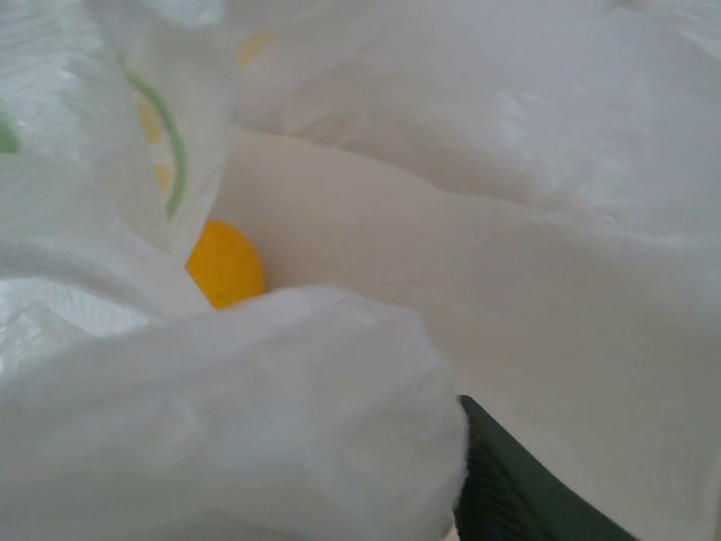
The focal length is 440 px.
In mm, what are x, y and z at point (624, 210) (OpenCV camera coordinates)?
(169, -36, 278)

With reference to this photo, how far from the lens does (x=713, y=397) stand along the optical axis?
21.7cm

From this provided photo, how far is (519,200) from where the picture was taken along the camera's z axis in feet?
1.000

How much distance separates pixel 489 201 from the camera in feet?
1.027

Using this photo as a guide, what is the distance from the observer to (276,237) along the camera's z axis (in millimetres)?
340

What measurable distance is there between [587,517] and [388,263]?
0.812 ft

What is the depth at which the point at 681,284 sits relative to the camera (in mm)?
247

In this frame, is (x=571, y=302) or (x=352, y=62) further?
(x=352, y=62)

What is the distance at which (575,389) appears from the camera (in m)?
0.235

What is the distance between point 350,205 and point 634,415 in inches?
8.81

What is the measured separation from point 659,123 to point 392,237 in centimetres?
19.9

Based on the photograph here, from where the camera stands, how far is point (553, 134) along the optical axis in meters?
0.320

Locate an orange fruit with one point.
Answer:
(225, 264)

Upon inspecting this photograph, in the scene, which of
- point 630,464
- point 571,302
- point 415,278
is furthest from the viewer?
point 415,278

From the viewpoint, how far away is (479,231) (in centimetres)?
30.2

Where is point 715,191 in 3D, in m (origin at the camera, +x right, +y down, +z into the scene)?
(0.218, -0.047, 0.268)

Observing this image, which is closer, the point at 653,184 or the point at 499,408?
the point at 499,408

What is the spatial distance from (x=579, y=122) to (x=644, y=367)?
0.182m
